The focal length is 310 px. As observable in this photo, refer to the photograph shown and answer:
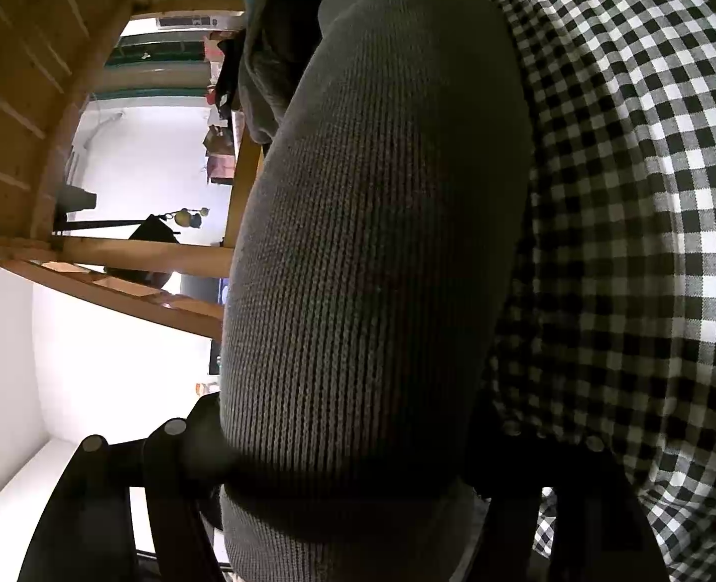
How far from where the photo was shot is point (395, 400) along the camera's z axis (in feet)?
0.26

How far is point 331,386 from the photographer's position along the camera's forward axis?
78 millimetres

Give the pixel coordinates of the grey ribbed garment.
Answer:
(374, 276)

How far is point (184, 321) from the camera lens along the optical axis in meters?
0.67

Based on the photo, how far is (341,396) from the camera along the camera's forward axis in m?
0.08

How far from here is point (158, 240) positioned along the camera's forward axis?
82.9 centimetres

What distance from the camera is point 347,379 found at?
0.257 feet

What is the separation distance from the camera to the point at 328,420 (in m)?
0.08
